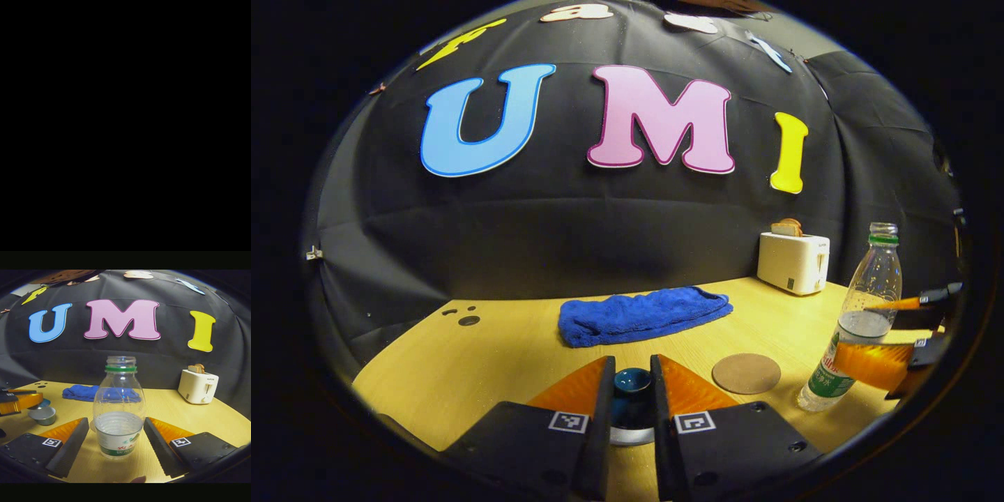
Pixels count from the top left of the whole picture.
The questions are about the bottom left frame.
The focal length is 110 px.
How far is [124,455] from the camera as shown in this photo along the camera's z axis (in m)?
0.136

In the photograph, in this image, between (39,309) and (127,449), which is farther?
(39,309)

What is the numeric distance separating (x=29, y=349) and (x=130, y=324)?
24.84 inches

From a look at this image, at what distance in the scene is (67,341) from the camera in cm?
50.9

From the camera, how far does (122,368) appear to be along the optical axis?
113 mm

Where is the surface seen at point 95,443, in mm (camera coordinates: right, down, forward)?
(-63, 167, 196)

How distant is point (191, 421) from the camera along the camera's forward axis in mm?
295

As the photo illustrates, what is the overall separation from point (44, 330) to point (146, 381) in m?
0.705

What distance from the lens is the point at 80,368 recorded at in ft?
1.861

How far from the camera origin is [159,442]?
8.7 centimetres

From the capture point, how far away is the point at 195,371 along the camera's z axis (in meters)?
0.464

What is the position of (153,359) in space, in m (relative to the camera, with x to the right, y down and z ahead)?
(0.150, -0.099, 0.564)

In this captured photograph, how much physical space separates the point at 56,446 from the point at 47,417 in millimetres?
212

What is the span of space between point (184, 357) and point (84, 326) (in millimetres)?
576

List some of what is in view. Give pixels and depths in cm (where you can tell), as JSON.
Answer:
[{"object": "desk", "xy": [189, 418], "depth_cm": 31.8}, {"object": "uncovered teacup", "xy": [42, 415], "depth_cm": 21.0}, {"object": "water bottle", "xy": [119, 411]}]

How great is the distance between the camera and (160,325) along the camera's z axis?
500mm

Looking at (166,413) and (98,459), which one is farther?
(166,413)

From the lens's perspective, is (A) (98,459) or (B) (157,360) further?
(B) (157,360)
